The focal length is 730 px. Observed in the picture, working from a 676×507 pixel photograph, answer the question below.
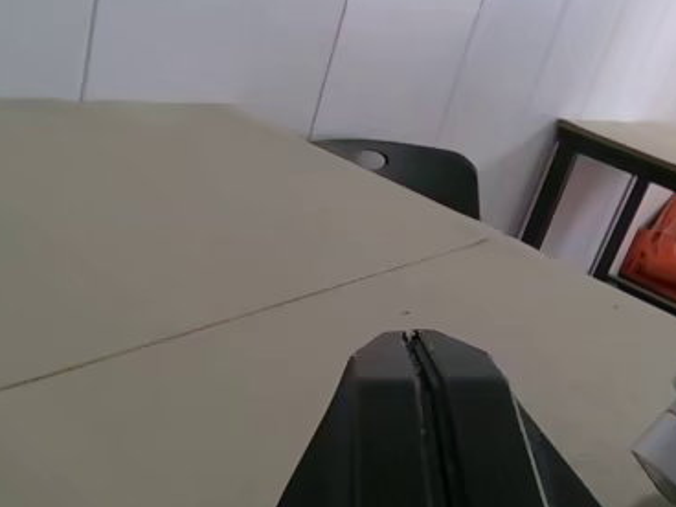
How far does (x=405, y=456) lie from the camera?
0.220ft

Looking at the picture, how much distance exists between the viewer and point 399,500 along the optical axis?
0.063m

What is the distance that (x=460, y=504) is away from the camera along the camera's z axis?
62mm

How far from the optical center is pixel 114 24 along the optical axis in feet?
2.397

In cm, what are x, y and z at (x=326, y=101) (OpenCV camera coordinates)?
(-1.5, -20.0, 97.9)

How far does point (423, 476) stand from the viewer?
2.57 inches

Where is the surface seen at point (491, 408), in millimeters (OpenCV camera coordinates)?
(15, 16, 73)

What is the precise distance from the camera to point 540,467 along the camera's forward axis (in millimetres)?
67

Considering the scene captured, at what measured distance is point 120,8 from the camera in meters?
0.729

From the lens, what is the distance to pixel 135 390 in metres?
0.332

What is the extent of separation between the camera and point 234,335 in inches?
15.74
